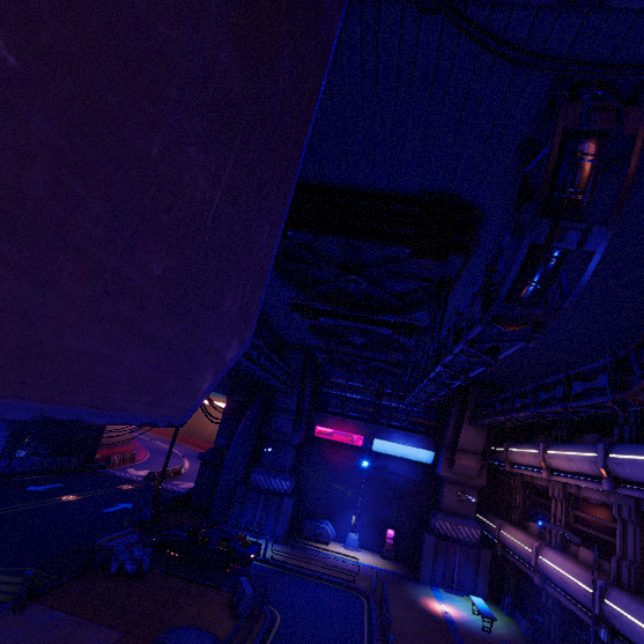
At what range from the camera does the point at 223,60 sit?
6.84ft

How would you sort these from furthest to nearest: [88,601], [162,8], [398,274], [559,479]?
[559,479] → [88,601] → [398,274] → [162,8]

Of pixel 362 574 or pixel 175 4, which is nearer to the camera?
pixel 175 4

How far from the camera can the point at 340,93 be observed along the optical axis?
604cm

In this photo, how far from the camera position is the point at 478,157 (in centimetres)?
660

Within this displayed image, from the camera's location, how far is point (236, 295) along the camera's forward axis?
2780 mm

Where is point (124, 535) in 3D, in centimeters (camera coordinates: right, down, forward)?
(-1072, 1166, 1999)

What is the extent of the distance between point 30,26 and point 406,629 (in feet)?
69.8

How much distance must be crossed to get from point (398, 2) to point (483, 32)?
2.11 meters

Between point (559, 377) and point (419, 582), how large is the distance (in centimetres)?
1703

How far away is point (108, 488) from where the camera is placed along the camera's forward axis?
28.3 meters

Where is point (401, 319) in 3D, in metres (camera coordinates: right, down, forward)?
(2.58, -0.05, 11.85)

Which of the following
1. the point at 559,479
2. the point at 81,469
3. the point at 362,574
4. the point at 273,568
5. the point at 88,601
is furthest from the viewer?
the point at 81,469

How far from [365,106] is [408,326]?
28.6 feet

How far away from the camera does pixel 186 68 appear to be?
5.88ft

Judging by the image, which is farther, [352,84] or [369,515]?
[369,515]

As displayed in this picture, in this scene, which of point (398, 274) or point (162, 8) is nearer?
point (162, 8)

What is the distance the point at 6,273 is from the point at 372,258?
8.89m

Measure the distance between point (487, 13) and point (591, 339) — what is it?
12238 millimetres

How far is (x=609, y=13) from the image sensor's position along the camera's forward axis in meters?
4.23

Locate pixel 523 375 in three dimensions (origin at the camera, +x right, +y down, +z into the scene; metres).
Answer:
(10.88, 2.90, 19.66)

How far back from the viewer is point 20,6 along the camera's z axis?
1.06 meters

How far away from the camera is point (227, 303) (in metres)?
2.65
